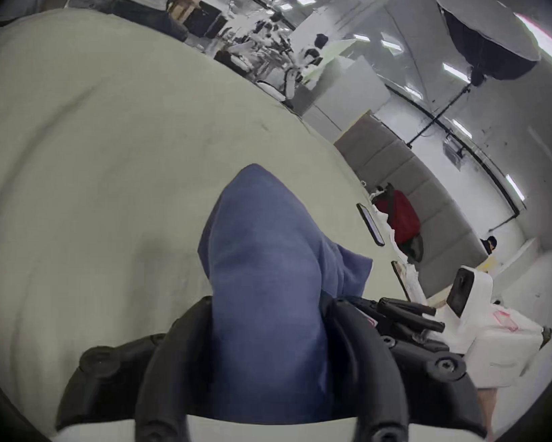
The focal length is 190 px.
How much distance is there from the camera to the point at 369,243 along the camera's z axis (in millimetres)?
476

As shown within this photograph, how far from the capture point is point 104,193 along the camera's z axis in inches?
3.93

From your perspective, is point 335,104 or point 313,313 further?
point 335,104

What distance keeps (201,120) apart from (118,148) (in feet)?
0.503

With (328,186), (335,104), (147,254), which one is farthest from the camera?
(335,104)

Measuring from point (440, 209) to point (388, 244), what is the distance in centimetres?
35.7

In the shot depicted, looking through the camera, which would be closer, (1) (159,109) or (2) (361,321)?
(2) (361,321)

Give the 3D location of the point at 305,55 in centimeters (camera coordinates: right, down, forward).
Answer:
(42.5, -231.8, 200.6)

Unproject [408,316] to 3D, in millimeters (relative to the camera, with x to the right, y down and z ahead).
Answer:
(107, 79, 119)

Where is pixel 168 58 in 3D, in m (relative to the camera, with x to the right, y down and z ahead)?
(-0.274, -0.409, 0.315)

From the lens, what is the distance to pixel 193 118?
0.234 meters

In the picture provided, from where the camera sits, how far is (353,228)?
17.10 inches

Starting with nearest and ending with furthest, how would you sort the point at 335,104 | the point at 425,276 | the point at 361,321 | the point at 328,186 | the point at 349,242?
1. the point at 361,321
2. the point at 349,242
3. the point at 328,186
4. the point at 425,276
5. the point at 335,104

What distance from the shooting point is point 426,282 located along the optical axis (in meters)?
0.651

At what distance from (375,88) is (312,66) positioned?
1.169 m

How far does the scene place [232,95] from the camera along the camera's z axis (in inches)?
17.17

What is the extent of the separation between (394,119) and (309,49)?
5.666m

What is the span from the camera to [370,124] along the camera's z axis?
3.337ft

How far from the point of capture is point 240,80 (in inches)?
25.44

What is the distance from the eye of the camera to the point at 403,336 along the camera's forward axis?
112mm

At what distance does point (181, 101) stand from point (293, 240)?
0.286m

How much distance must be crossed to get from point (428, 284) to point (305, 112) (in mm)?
3001

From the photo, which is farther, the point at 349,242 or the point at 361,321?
the point at 349,242
